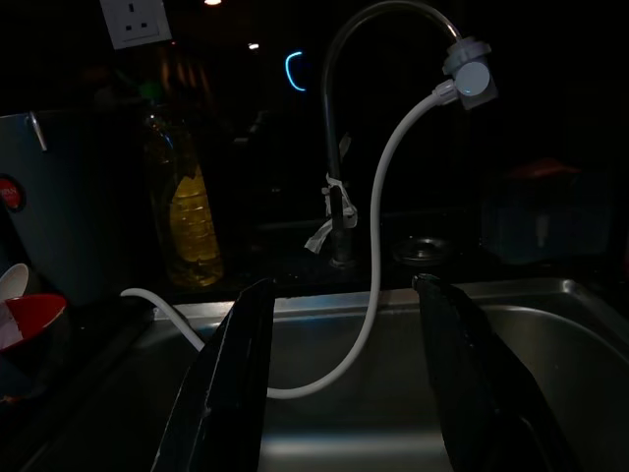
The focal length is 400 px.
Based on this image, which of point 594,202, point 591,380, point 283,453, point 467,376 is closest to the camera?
point 467,376

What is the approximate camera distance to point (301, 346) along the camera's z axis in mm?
498

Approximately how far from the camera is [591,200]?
0.45 m

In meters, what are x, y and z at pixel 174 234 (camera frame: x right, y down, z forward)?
(-0.190, 0.009, 0.541)

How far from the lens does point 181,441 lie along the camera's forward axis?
60 mm

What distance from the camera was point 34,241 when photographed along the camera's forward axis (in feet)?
1.57

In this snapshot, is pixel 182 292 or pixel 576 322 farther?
pixel 182 292

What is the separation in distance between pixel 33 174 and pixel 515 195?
0.56 m

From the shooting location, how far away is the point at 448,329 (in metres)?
0.09

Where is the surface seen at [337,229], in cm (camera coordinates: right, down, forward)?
(2.8, 0.2, 46.4)

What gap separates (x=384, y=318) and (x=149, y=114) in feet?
1.24

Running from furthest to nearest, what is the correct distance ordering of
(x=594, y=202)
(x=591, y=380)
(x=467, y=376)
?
(x=594, y=202), (x=591, y=380), (x=467, y=376)

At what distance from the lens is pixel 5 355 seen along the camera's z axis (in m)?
0.30

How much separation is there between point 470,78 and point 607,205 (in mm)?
251

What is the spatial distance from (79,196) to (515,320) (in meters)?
0.54

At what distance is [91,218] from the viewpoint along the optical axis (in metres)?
0.49

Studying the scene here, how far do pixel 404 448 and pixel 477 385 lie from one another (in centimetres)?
51.1

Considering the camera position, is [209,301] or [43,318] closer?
[43,318]

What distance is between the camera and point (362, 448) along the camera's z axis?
0.51 metres

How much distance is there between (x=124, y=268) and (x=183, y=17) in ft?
1.11

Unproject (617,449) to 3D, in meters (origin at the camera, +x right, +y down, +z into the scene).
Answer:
(0.276, 0.202, 0.359)

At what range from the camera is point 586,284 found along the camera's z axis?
0.44 metres

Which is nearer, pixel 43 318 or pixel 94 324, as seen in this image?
pixel 43 318
